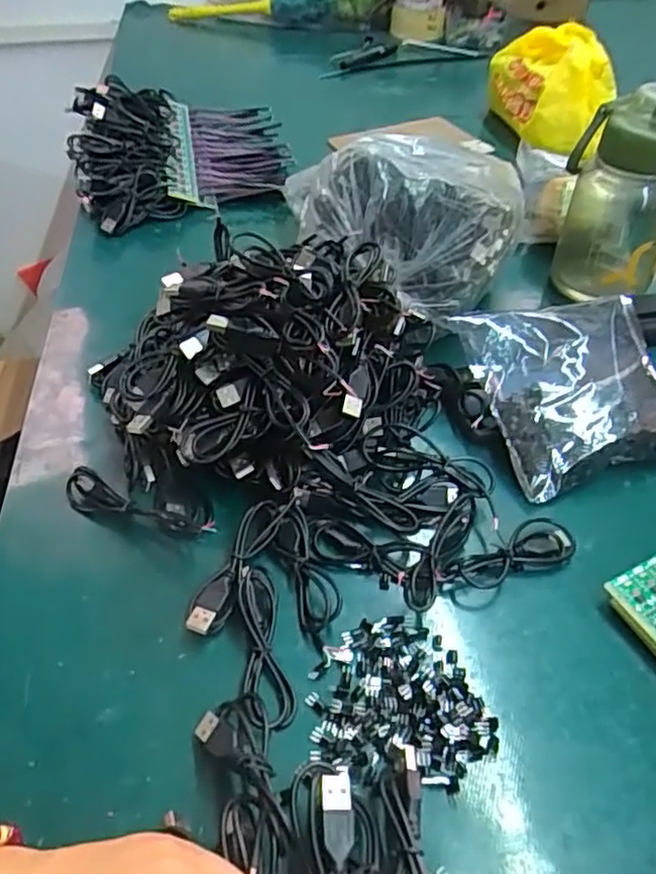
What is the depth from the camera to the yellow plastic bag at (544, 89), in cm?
78.4
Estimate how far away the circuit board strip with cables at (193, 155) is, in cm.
72.3
